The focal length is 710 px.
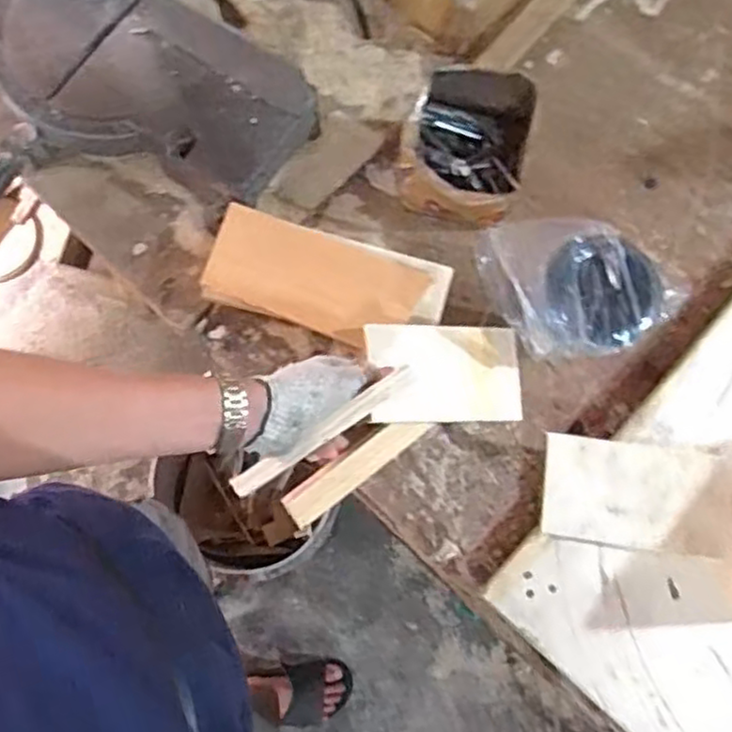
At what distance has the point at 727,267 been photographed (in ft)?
2.47

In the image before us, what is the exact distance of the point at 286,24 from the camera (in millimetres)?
799

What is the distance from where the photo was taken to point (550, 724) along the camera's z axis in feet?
4.23

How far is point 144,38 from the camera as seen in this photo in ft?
2.38

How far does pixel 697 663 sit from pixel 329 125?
616 millimetres

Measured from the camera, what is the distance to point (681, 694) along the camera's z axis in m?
0.60

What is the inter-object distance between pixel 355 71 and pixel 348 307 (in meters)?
0.29

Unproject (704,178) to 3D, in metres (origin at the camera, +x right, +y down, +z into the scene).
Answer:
(0.339, -0.189, 0.776)

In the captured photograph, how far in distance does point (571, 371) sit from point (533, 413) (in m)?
0.06

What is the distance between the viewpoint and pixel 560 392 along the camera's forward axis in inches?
27.98

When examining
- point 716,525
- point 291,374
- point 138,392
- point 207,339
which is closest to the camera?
point 138,392

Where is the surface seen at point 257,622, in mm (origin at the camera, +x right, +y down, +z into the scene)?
(-207, 489, 1314)

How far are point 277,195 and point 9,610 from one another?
0.53m

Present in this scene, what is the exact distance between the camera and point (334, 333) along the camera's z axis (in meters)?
0.68

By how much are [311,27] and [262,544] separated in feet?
2.76

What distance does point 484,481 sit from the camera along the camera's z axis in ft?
2.23

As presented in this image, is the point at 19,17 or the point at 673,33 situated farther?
the point at 673,33

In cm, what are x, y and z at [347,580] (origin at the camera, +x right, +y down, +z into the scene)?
(-3.8, 41.3, 135.2)

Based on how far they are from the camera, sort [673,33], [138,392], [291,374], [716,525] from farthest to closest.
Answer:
[673,33] > [716,525] > [291,374] > [138,392]

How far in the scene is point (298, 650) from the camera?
1308 millimetres

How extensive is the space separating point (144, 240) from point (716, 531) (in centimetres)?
60.3

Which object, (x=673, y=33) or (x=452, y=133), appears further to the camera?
(x=673, y=33)

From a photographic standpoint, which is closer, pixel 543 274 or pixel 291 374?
pixel 291 374
